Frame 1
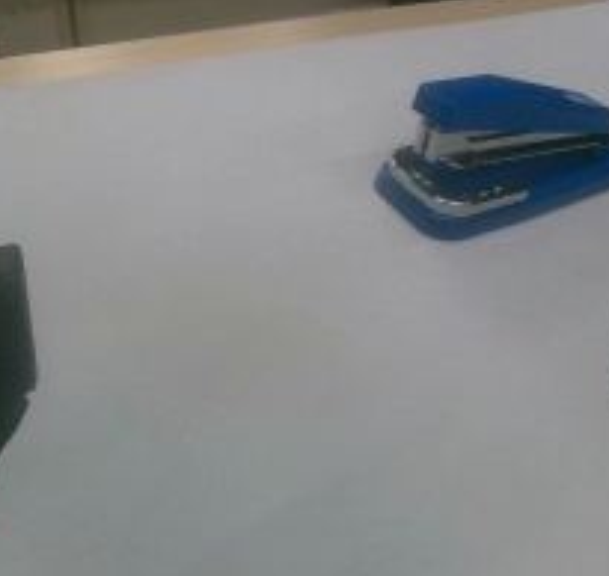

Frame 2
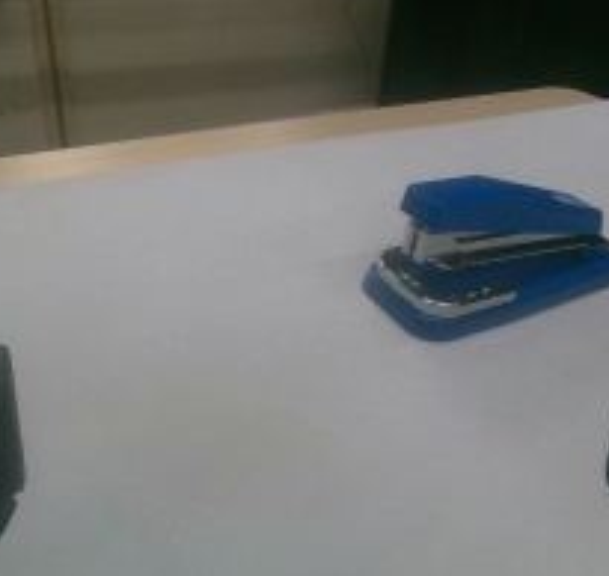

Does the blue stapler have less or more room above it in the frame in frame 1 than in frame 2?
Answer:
less
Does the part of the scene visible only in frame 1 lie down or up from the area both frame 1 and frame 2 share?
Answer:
down
